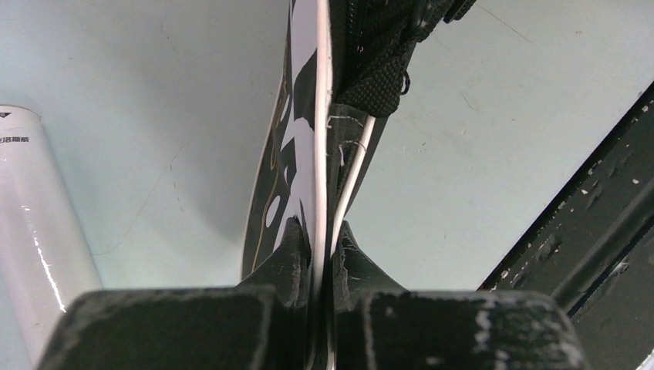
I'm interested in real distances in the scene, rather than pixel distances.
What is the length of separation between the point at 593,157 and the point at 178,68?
405 mm

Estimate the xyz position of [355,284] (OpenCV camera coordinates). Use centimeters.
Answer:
(0.6, 2.3, 7.8)

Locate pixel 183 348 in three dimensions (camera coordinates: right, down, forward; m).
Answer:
(-0.014, 0.015, 0.031)

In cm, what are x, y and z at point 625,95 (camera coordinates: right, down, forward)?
(24.9, -7.6, 27.7)

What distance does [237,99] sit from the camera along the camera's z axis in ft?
1.109

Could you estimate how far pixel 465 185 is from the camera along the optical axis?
0.967 ft

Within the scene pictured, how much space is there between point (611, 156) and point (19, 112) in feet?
1.843

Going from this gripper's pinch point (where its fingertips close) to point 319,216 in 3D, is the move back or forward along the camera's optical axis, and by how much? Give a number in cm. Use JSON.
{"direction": "back", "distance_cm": 5.2}

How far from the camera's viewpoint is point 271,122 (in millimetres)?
330

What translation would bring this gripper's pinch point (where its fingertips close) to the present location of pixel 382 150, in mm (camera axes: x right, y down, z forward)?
(52, -50, 160)

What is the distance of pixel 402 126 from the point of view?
0.307m

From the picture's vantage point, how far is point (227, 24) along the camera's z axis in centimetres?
34.5

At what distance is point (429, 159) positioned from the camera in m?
0.302

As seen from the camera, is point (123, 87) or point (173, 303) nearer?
point (173, 303)

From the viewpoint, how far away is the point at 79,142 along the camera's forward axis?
0.368m

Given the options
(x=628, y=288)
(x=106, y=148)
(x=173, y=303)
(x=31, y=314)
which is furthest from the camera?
(x=106, y=148)

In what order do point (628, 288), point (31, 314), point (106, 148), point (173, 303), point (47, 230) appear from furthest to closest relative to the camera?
point (106, 148)
point (47, 230)
point (31, 314)
point (628, 288)
point (173, 303)

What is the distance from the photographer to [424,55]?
308mm

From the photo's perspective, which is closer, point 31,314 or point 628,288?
point 628,288

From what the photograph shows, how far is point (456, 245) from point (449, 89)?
141mm

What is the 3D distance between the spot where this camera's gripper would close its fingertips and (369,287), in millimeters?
74

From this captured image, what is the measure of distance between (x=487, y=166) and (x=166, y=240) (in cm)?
32.2

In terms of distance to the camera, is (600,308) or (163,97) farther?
(163,97)

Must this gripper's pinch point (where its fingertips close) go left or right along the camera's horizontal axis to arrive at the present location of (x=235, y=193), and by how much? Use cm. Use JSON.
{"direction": "left", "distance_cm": 9.2}

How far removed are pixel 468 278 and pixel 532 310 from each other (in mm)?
284

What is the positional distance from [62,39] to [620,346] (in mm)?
630

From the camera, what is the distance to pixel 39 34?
0.388m
